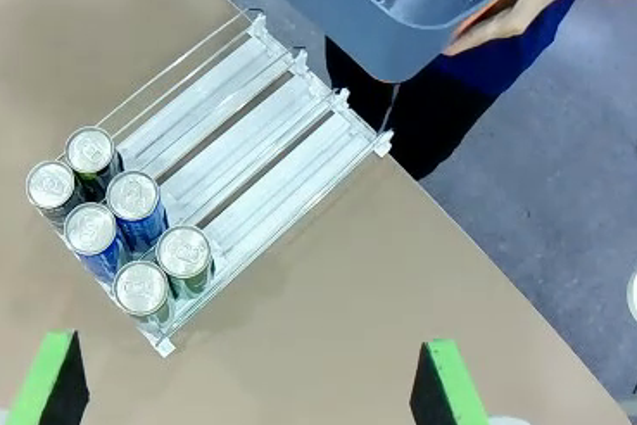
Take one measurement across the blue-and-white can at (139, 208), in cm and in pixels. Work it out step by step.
Actual span ≈ 4.7 cm
Edge pixels: (116, 219), (161, 200)
Span in the image = √((161 − 116)² + (219 − 200)²) = 49 px
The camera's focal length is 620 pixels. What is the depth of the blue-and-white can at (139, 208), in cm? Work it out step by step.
Depth = focal length × actual span / span in the image = 620 × 4.7 / 49 = 59.5 cm
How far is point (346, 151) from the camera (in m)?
0.769
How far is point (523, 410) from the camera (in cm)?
67.0
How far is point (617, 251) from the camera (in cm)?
170.8
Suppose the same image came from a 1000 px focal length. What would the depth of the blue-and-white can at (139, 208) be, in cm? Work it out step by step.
Depth = focal length × actual span / span in the image = 1000 × 4.7 / 49 = 95.9 cm
